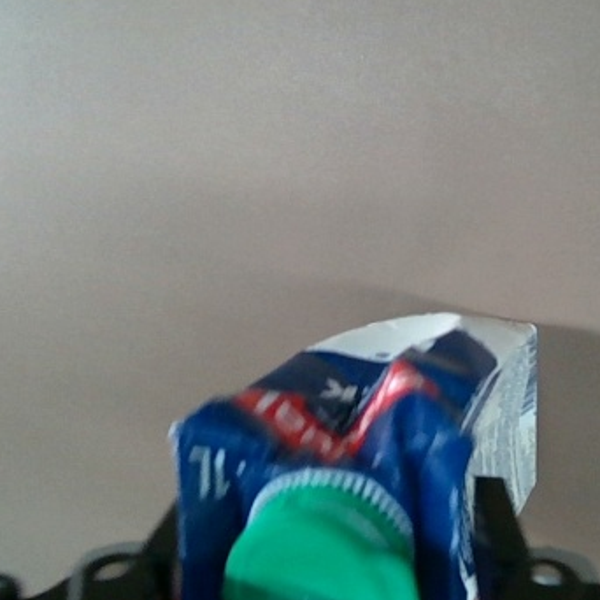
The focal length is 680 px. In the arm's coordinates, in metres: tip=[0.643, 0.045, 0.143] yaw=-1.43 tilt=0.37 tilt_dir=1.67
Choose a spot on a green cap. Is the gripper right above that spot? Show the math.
Green cap: at (320, 599)
Where the gripper would land: (352, 511)
Error right in the image ≈ 0.010 m (measured in the arm's xy plane; from this camera angle, the point appears left of the landing spot)
Error up in the image ≈ 0.003 m
Image right, in the arm's axes = (cos(yaw), sin(yaw)) = (cos(-1.43), sin(-1.43)) = (0.140, -0.990)
Image up, in the arm's axes = (-sin(yaw), cos(yaw)) = (0.990, 0.140)
Move = error right · image right + error up · image up = 0.010 · (0.140, -0.990) + 0.003 · (0.990, 0.140) = (0.004, -0.009) m
Goal = tip + move = (0.643, 0.045) + (0.004, -0.009) = (0.647, 0.036) m
Distance to move = √(0.004² + (-0.009)²) = 0.010 m
Lined up (within 0.02 m)? 0.010 < 0.02, so yes
